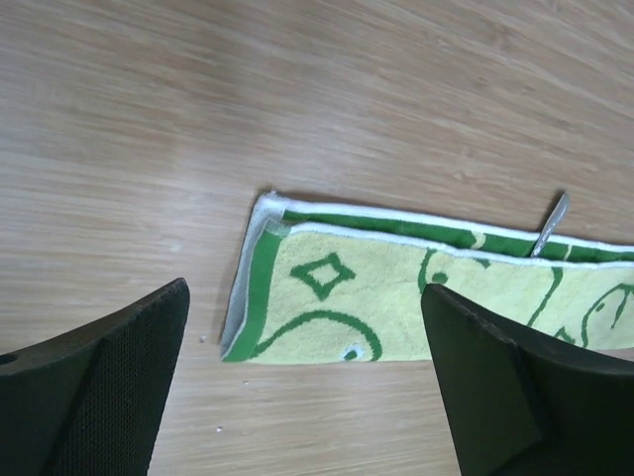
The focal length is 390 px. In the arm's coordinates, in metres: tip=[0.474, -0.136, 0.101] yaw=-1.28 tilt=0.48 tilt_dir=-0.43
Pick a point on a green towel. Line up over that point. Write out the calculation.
Green towel: pixel (333, 277)
Going straight down, the gripper lands at: (260, 201)
Offset right in the picture ≈ 0.044 m
Offset up in the picture ≈ -0.060 m
Picture right, in the arm's axes = (cos(yaw), sin(yaw)) = (cos(-1.28), sin(-1.28)) = (0.287, -0.958)
Picture up, in the arm's axes = (-sin(yaw), cos(yaw)) = (0.958, 0.287)
Move = offset right * picture right + offset up * picture up = 0.044 * (0.287, -0.958) + (-0.060) * (0.958, 0.287) = (-0.045, -0.059) m
New position = tip + move = (0.474, -0.136) + (-0.045, -0.059) = (0.429, -0.195) m
Length of the move = sqrt((-0.045)^2 + (-0.059)^2) = 0.074 m
Lined up to begin with (within 0.02 m)? 0.074 >= 0.02, so no
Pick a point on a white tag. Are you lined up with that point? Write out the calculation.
White tag: pixel (560, 210)
Going straight down, the gripper lands at: (260, 201)
Offset right in the picture ≈ 0.239 m
Offset up in the picture ≈ -0.041 m
Picture right, in the arm's axes = (cos(yaw), sin(yaw)) = (cos(-1.28), sin(-1.28)) = (0.287, -0.958)
Picture up, in the arm's axes = (-sin(yaw), cos(yaw)) = (0.958, 0.287)
Move = offset right * picture right + offset up * picture up = 0.239 * (0.287, -0.958) + (-0.041) * (0.958, 0.287) = (0.029, -0.241) m
New position = tip + move = (0.474, -0.136) + (0.029, -0.241) = (0.503, -0.377) m
Length of the move = sqrt(0.029^2 + (-0.241)^2) = 0.243 m
Lined up (within 0.02 m)? 0.243 >= 0.02, so no
